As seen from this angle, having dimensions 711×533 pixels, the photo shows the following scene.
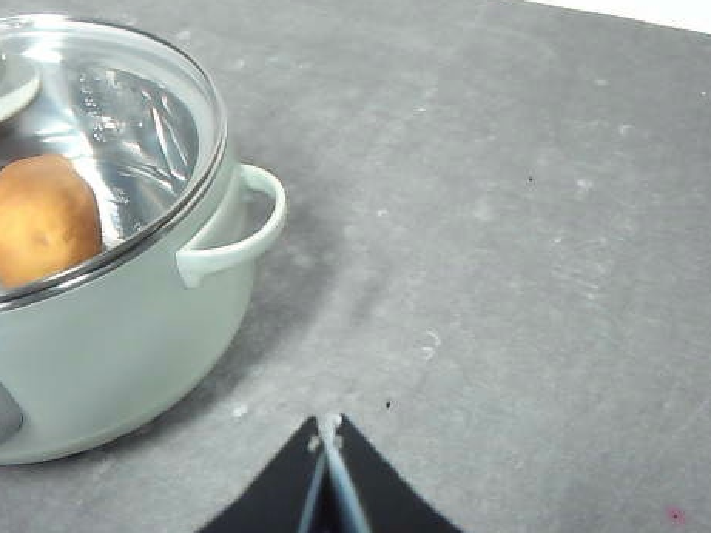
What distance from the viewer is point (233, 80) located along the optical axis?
2.112 feet

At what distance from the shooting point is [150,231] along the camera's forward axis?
305 millimetres

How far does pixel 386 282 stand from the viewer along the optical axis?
0.472 meters

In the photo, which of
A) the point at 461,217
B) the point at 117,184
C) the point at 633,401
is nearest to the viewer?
the point at 633,401

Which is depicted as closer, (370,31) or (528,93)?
(528,93)

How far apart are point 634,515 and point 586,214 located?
9.17 inches

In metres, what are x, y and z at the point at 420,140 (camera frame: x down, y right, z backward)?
(-0.104, 0.053, -0.584)

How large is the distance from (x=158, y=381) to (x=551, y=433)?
218mm

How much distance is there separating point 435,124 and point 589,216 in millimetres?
156

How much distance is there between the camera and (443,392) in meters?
0.411

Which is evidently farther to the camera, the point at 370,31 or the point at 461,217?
the point at 370,31

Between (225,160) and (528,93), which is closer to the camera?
(225,160)

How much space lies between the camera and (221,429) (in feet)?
1.282

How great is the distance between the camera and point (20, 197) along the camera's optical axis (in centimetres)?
36.0

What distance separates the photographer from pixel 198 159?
35.6cm

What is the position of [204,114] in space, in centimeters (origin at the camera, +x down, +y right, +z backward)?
(-8.3, -8.2, -38.0)

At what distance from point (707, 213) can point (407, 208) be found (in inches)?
8.52

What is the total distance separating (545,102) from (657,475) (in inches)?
13.95

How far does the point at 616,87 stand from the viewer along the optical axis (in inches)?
25.14

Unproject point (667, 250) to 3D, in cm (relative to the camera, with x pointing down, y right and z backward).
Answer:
(-1.1, 21.6, -49.6)

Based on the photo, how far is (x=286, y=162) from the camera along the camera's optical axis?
56.2 cm

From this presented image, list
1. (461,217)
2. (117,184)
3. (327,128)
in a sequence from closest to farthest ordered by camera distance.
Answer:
(117,184) < (461,217) < (327,128)

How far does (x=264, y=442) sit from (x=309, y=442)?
28.3 centimetres
